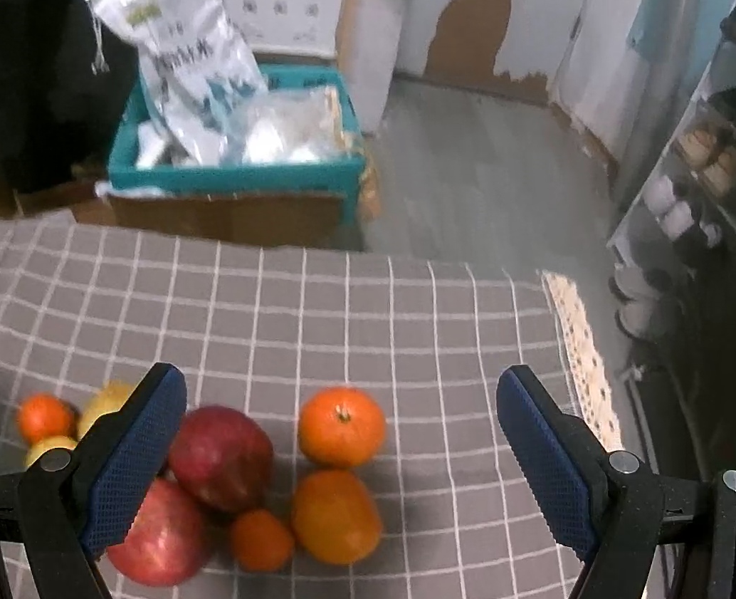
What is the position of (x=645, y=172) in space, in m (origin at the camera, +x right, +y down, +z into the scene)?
(0.916, -0.386, 1.183)

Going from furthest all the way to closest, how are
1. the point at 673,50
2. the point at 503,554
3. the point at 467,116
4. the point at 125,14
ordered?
the point at 467,116, the point at 673,50, the point at 125,14, the point at 503,554

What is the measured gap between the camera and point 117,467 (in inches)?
2.83

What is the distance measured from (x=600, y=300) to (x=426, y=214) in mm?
511

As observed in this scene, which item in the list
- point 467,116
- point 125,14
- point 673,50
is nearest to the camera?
point 125,14

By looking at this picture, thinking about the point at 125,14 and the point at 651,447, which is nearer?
the point at 125,14

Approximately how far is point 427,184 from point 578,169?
66.1 centimetres

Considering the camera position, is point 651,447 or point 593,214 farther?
point 593,214

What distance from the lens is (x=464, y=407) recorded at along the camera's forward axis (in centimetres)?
36.8

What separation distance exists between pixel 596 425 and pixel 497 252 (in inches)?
29.77

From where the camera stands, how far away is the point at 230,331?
0.373m

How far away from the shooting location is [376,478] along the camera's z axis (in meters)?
0.325

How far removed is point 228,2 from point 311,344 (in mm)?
614

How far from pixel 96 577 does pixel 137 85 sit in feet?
2.423

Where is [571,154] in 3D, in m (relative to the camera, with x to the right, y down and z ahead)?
(0.775, -0.527, 1.465)

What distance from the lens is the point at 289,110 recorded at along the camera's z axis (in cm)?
55.0

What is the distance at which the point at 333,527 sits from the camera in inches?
9.67

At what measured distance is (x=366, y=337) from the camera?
1.295 feet

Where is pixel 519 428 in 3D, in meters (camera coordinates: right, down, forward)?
(0.037, 0.032, 0.100)

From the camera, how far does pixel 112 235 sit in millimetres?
379

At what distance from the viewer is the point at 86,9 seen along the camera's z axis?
0.437m

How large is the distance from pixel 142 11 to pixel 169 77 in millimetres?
107

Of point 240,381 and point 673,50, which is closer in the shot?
point 240,381
